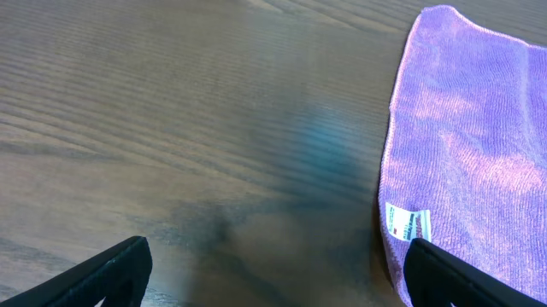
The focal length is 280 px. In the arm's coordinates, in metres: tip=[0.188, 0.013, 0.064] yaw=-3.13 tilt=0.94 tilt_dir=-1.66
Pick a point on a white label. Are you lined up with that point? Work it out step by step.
White label: pixel (408, 224)
Spot straight below the gripper: (256, 270)
Offset right in the image ≈ 0.100 m
Offset up in the image ≈ 0.029 m
Image right, in the arm's axes = (cos(yaw), sin(yaw)) = (cos(-3.13), sin(-3.13)) = (-1.000, -0.012)
Image up, in the arm's axes = (-sin(yaw), cos(yaw)) = (0.012, -1.000)
Move = offset right * image right + offset up * image up = 0.100 * (-1.000, -0.012) + 0.029 * (0.012, -1.000) = (-0.100, -0.030) m
New position = tip + move = (0.188, 0.013) + (-0.100, -0.030) = (0.088, -0.017) m
Length of the move = sqrt((-0.100)^2 + (-0.030)^2) = 0.104 m
Lined up (within 0.02 m)? 0.104 >= 0.02, so no
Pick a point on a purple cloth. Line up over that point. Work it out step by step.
Purple cloth: pixel (464, 163)
Spot straight below the gripper: (256, 270)
Offset right in the image ≈ 0.160 m
Offset up in the image ≈ 0.079 m
Image right, in the arm's axes = (cos(yaw), sin(yaw)) = (cos(-3.13), sin(-3.13)) = (-1.000, -0.012)
Image up, in the arm's axes = (-sin(yaw), cos(yaw)) = (0.012, -1.000)
Move = offset right * image right + offset up * image up = 0.160 * (-1.000, -0.012) + 0.079 * (0.012, -1.000) = (-0.159, -0.081) m
New position = tip + move = (0.188, 0.013) + (-0.159, -0.081) = (0.029, -0.068) m
Length of the move = sqrt((-0.159)^2 + (-0.081)^2) = 0.178 m
Lined up already (within 0.02 m)? 0.178 >= 0.02, so no
